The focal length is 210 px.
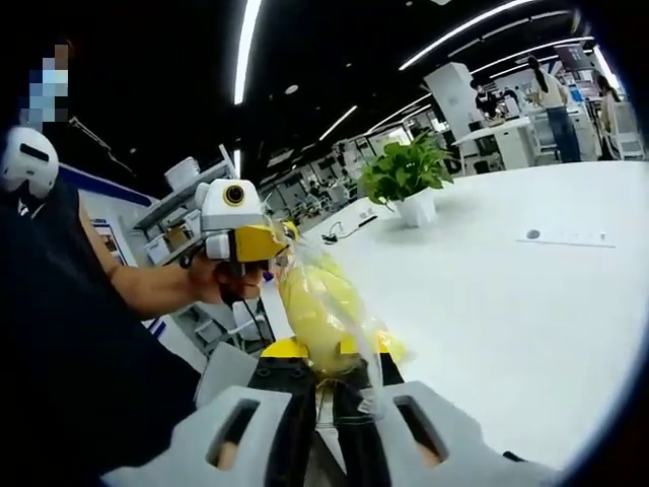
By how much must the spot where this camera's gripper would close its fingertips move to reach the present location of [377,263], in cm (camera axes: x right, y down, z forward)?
(15.6, 2.3, 55.0)

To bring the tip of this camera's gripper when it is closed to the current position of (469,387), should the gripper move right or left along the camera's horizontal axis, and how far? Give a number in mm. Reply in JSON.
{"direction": "right", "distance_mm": 184}

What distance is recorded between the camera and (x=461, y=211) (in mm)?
658

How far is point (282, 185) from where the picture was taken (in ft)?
18.820

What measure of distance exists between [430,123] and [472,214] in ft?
18.120

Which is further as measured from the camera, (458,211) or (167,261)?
(167,261)

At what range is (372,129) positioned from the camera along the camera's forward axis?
5.134 metres

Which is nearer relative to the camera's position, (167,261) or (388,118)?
(167,261)

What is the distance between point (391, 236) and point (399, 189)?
19.8cm

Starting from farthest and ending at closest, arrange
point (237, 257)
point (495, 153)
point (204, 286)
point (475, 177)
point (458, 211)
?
point (495, 153)
point (475, 177)
point (458, 211)
point (204, 286)
point (237, 257)

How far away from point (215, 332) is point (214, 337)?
0.084 meters

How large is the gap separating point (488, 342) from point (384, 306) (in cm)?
26.3

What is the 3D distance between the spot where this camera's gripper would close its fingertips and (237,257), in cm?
9.6

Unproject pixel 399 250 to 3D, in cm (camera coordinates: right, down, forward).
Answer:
(24.2, 3.7, 68.1)

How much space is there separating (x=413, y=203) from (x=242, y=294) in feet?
2.100

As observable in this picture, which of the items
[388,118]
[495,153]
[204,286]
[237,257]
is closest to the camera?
[237,257]

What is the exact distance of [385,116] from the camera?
4910 mm

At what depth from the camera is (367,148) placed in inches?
211.18

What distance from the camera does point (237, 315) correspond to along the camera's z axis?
123.5cm

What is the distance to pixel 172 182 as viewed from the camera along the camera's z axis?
1.918 meters

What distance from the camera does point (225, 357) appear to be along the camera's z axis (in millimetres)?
328

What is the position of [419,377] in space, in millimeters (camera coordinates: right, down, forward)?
(143, 213, 254)

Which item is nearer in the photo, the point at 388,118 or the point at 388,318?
the point at 388,318

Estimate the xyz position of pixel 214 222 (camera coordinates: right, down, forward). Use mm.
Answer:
(-122, -18, 212)

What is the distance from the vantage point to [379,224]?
40.05 inches

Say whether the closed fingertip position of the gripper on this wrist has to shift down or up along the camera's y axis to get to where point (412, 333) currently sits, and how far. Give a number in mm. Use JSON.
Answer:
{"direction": "down", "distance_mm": 121}

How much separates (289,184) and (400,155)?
5411 millimetres
